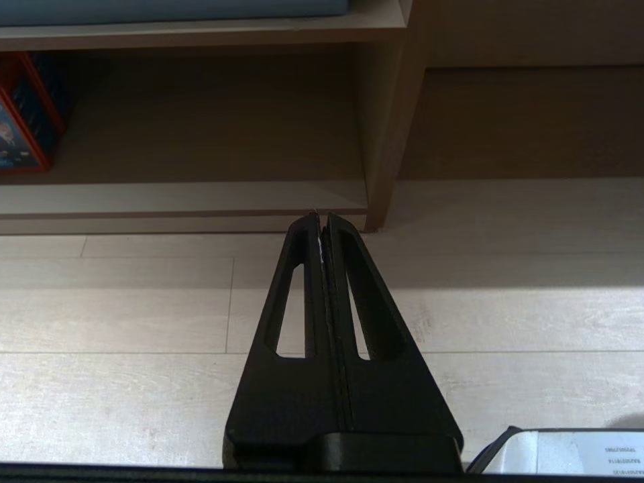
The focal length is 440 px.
> The shoe shelf at pixel (154, 198) and the spot at (142, 344): distance? Use centimetres. Reply in plain English.
About 27.8 centimeters apart.
> Report the depth value at the spot at (137, 22). Use centimetres. Reply in plain English.
Estimated at 53.3 centimeters.
> Looking at this photo, what's the depth of the spot at (337, 107)? Use centimetres. Reply in plain English.
Roughly 97.9 centimeters from the viewpoint.
> Depth-wise, which is further back, the spot at (557, 210) or the spot at (142, 344)? Reply in plain English.
The farther one is the spot at (557, 210).
